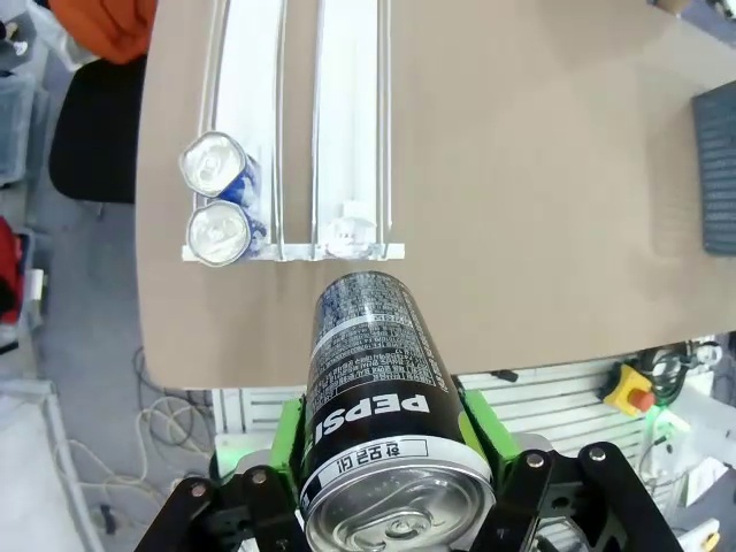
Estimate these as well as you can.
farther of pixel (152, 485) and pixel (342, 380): pixel (152, 485)
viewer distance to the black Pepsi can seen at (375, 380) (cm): 12.5
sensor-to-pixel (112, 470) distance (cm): 131.0
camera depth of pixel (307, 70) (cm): 42.5
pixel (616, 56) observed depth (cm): 48.6
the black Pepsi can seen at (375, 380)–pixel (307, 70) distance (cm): 42.0
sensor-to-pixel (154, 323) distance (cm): 43.6
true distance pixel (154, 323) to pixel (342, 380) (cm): 39.2
